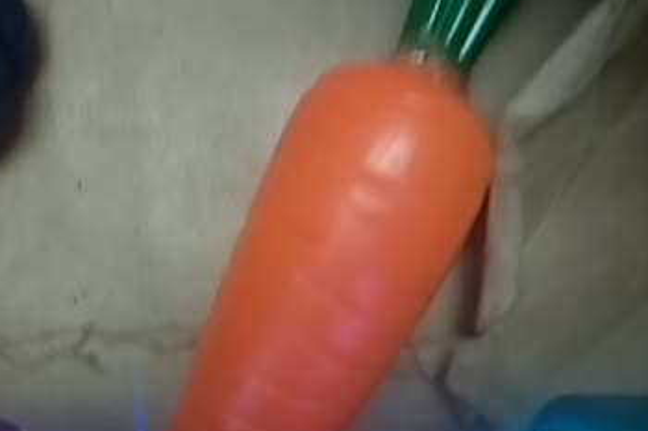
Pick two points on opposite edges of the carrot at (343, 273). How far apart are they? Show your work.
Actual size ≈ 2.6 cm
Edge pixels: (246, 225), (423, 313)
Apparent size = √((423 - 246)² + (313 - 225)²) = 198 px
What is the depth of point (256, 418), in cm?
7.9
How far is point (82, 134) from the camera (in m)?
0.095
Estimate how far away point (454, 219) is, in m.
0.076
